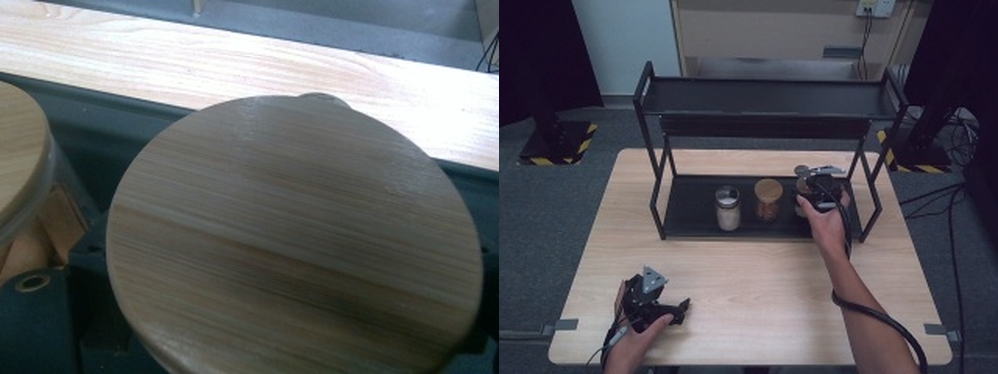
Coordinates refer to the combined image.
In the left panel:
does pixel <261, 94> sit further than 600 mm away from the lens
No

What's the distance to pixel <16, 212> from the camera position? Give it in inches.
3 in

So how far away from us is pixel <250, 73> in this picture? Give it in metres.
0.26 m

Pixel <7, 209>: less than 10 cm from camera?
Yes

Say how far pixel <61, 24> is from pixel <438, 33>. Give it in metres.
1.54 m

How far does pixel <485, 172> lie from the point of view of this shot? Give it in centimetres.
19 cm

